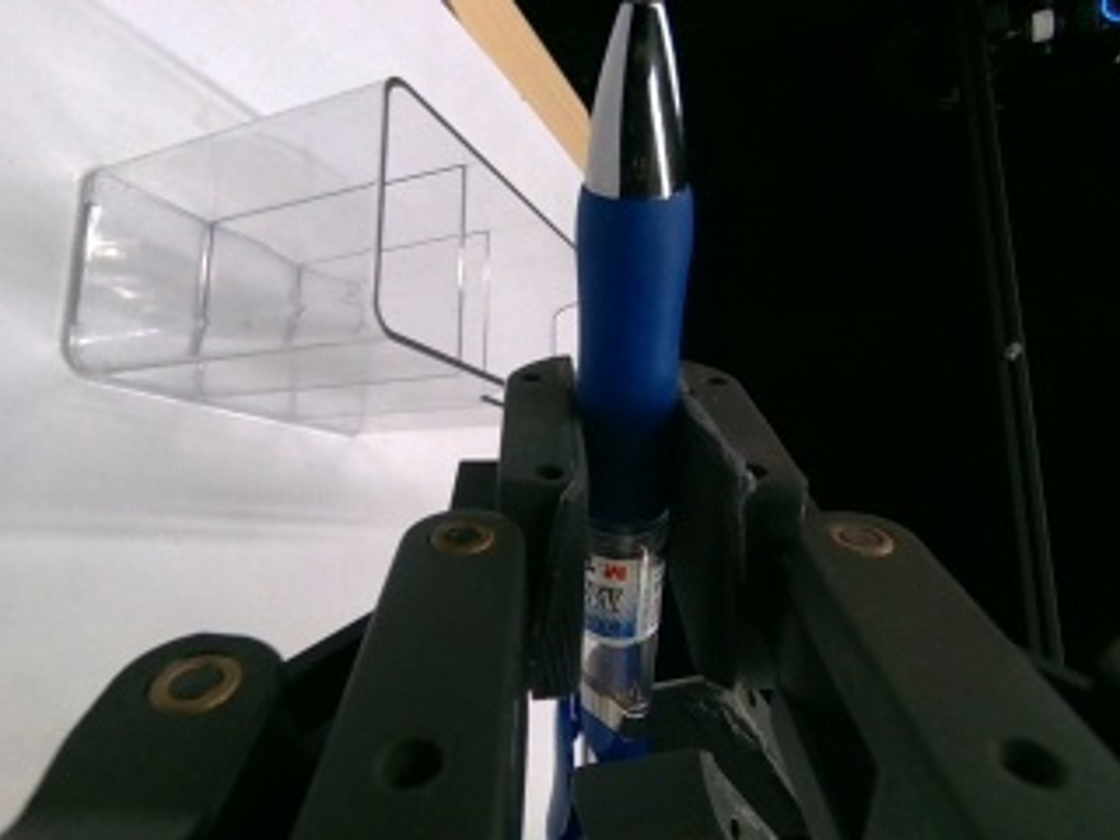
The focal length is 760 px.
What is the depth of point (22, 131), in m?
0.20
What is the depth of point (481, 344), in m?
0.26
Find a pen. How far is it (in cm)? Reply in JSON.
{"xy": [631, 236], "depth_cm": 8.8}
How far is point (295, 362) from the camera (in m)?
0.19
